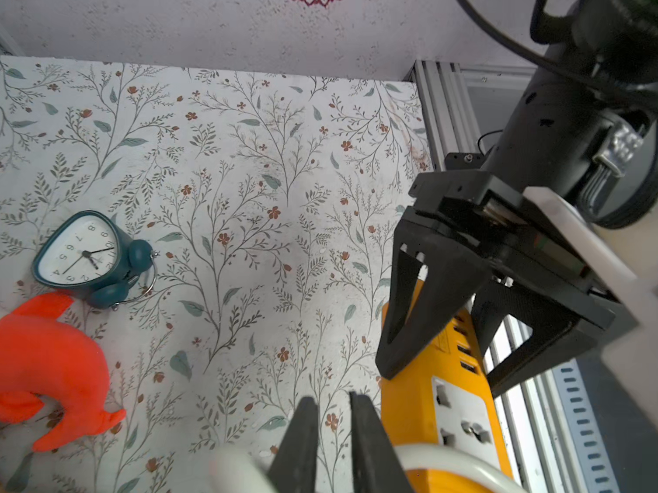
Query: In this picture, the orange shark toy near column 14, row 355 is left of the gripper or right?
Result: From what I can see, left.
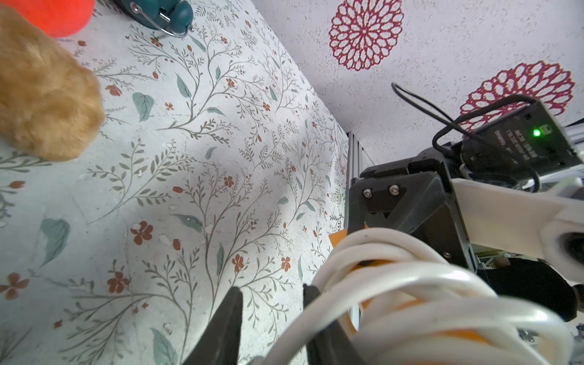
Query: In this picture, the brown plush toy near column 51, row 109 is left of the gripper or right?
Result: From what I can see, left.
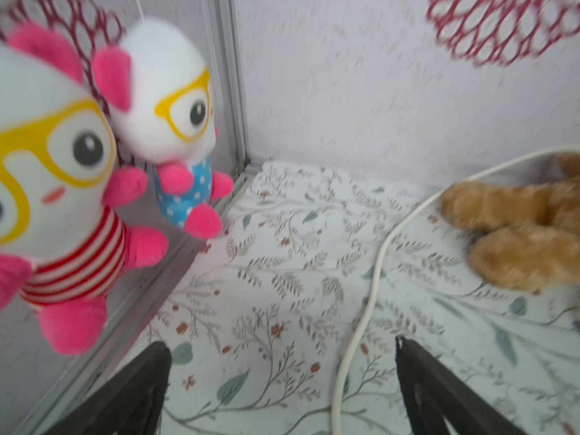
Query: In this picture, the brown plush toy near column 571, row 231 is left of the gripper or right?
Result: From what I can see, right.
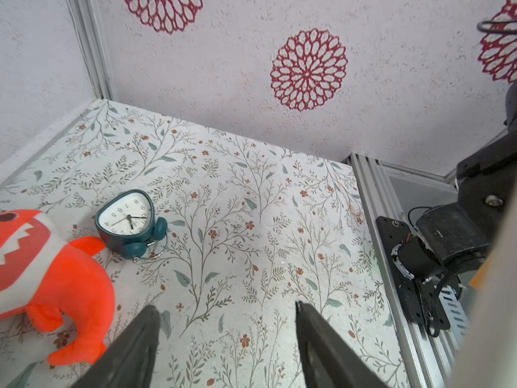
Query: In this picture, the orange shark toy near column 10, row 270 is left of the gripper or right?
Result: From what I can see, left.
